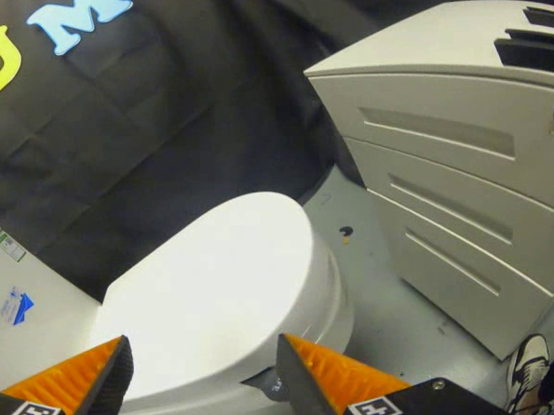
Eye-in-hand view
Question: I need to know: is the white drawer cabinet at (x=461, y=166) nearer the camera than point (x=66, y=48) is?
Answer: yep

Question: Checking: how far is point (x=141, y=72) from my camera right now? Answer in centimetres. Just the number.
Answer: 86.4

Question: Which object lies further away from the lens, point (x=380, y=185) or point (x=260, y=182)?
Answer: point (x=260, y=182)

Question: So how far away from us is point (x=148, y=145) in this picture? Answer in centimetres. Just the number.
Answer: 94.7

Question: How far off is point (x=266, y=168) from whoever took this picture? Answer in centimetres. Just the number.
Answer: 114.5

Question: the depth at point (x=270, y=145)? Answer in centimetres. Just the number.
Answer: 112.1

